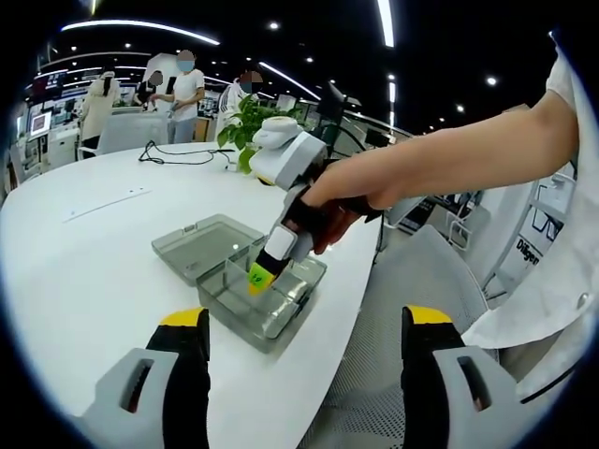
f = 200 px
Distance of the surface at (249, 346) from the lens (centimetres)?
The z-distance from the camera to the surface at (249, 346) is 19.1 centimetres.

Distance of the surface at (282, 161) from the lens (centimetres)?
The z-distance from the camera to the surface at (282, 161) is 18.1 centimetres.

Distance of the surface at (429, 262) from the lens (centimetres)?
The z-distance from the camera to the surface at (429, 262) is 27.7 centimetres.

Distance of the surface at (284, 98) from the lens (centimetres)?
The z-distance from the camera to the surface at (284, 98) is 496.4 centimetres.

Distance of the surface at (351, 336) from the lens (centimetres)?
The z-distance from the camera to the surface at (351, 336) is 25.6 centimetres.

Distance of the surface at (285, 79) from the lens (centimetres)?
The z-distance from the camera to the surface at (285, 79) is 452.3 centimetres.

